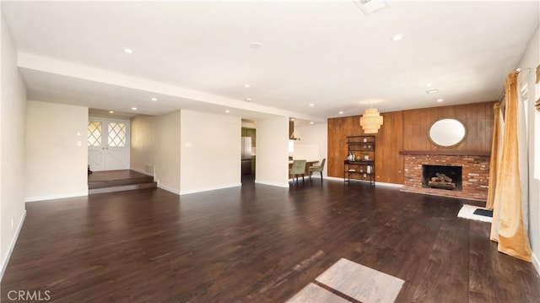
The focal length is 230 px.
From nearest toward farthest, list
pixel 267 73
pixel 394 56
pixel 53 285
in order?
pixel 53 285
pixel 394 56
pixel 267 73

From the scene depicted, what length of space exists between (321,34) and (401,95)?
151 inches

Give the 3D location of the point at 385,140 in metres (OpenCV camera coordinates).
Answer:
(3.92, -0.37, 7.80)

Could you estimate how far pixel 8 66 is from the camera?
8.23ft

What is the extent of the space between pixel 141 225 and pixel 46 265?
1279 millimetres

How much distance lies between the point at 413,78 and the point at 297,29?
285 centimetres

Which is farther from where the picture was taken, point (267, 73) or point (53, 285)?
point (267, 73)

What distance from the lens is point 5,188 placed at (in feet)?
7.79

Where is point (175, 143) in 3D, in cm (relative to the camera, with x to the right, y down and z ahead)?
(-266, -24, 643)

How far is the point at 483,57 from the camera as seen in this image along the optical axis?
10.5ft

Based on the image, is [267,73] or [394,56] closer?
[394,56]

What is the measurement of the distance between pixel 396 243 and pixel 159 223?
3.61 meters

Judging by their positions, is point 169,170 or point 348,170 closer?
point 169,170

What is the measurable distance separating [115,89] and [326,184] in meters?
6.53

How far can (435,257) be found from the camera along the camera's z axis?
8.73 feet

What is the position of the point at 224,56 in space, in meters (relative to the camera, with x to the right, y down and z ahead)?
(-0.63, -1.29, 3.13)

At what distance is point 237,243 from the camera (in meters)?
3.02

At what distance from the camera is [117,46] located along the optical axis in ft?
9.32

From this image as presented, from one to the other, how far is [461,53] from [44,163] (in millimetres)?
8486

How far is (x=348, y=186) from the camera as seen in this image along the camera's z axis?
7.46 metres

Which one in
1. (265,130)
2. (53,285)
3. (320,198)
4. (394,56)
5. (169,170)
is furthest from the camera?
(265,130)

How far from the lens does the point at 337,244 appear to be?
3.01 metres

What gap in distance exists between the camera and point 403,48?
9.51 feet
